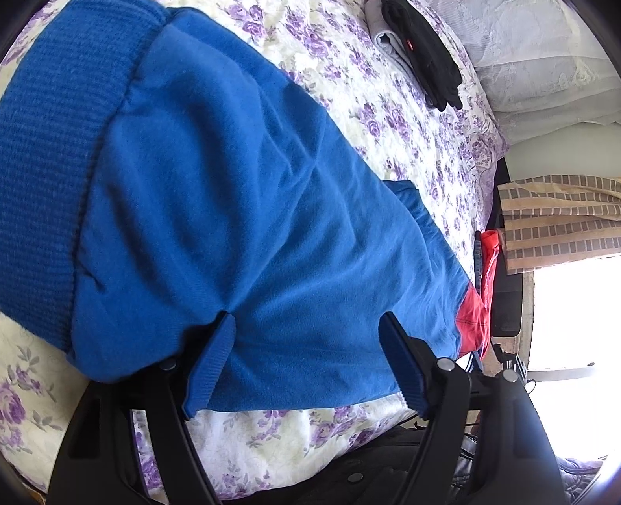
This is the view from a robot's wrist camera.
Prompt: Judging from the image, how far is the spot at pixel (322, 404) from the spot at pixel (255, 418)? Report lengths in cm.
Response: 3.9

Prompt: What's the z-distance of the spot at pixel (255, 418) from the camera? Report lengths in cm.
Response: 11.2

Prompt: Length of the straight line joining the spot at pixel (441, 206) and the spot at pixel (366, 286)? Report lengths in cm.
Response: 29.7

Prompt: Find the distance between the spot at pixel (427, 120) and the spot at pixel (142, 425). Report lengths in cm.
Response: 55.2

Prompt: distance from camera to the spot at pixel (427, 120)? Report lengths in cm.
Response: 38.4

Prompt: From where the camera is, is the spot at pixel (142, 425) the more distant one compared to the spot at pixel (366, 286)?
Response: No.

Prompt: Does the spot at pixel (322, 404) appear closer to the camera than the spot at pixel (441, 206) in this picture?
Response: Yes.

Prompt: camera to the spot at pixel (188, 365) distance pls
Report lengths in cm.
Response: 6.4

